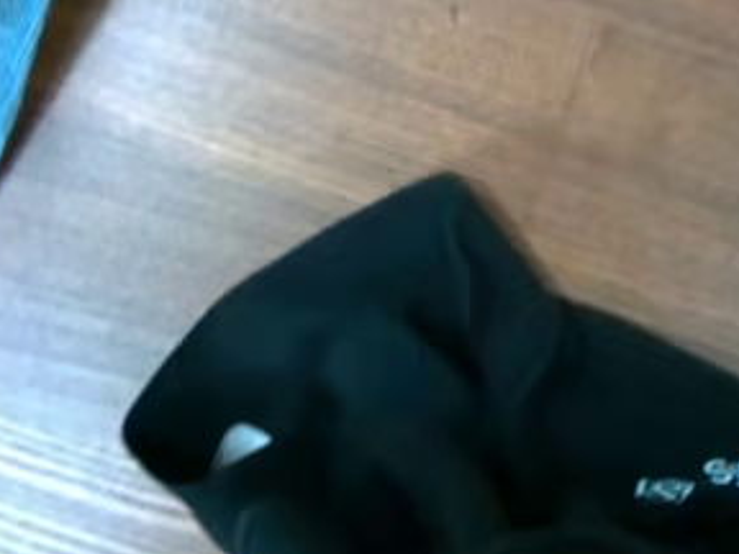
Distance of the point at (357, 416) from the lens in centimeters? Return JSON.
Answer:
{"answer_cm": 32.1}
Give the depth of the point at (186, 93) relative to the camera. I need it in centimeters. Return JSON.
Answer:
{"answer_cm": 32.2}
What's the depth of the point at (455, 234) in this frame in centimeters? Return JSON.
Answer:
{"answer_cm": 31.4}
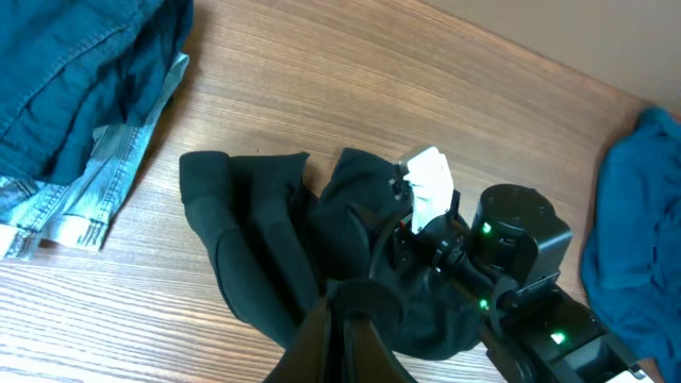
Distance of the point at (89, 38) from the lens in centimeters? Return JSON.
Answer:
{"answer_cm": 32.6}
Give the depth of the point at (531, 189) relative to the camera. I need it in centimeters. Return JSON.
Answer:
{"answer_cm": 28.8}
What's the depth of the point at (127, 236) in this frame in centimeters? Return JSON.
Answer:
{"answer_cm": 41.3}
